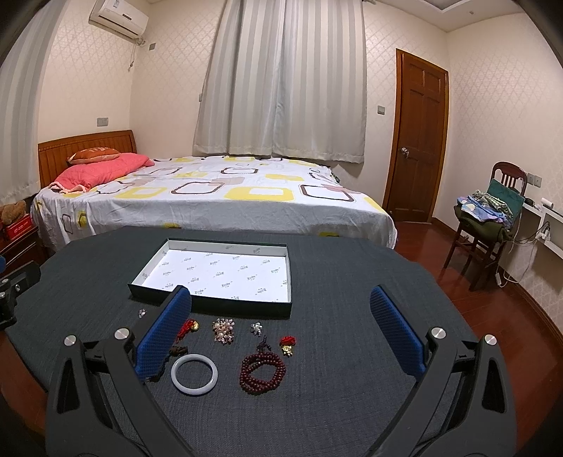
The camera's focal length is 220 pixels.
<question>Depth of the table at pixel x=352, y=274 from the viewer?</question>
<answer>50 cm, roughly.</answer>
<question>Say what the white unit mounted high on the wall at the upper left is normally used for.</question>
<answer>It is an air conditioner, used for cooling a room.</answer>
<question>Guess how far the shallow dark tray at pixel x=207, y=309 is from the lens.</question>
<answer>Close to 36 cm.</answer>
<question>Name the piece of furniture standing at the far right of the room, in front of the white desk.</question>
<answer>A dark wooden chair</answer>
<question>How far away from the viewer does the pale cluster brooch at pixel x=223, y=330 sit?</question>
<answer>That's 31 cm.</answer>
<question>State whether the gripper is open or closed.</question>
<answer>The gripper is open.</answer>
<question>distance camera the spot at pixel x=284, y=105</question>
<answer>I'd estimate 179 cm.</answer>
